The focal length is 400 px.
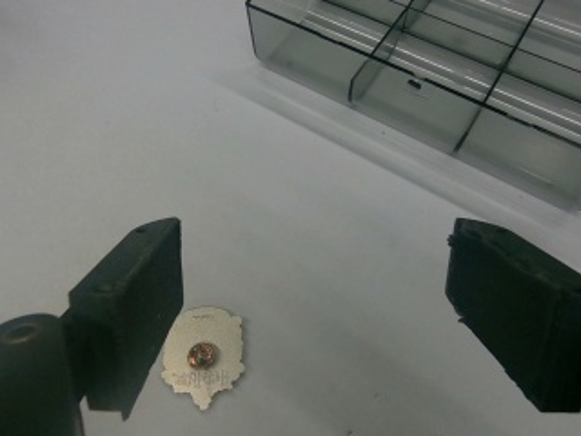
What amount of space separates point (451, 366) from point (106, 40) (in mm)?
266

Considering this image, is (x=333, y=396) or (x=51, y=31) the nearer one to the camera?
(x=333, y=396)

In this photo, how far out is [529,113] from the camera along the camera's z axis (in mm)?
209

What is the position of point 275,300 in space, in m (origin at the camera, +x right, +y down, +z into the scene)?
(-0.007, 0.037, 0.175)

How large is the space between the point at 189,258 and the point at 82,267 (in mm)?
52

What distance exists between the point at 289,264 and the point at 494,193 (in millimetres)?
106

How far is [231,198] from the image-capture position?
197 millimetres

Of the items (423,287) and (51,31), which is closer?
(423,287)

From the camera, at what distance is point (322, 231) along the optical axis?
189 mm

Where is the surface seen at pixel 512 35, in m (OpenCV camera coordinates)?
(0.130, -0.107, 0.233)

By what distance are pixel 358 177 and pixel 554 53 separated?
13.9 centimetres

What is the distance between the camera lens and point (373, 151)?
0.206 m

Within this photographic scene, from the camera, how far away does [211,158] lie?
0.208 m

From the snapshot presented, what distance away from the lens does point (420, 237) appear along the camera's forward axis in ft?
0.610

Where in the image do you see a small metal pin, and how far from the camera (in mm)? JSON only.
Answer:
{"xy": [204, 360], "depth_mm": 165}

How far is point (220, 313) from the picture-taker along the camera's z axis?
0.173 metres

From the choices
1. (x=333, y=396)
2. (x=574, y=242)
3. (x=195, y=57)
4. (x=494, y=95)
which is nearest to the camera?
(x=333, y=396)

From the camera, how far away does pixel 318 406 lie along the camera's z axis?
0.157m
